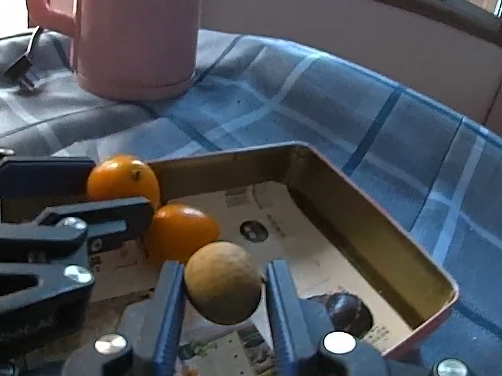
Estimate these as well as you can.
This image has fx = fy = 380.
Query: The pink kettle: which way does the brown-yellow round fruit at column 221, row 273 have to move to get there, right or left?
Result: Left.
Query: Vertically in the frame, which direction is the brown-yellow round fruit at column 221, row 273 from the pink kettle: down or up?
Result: Down.
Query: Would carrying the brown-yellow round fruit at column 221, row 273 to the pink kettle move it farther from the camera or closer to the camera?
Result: Farther.
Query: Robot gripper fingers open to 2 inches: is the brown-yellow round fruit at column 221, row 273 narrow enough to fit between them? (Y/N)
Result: Y.
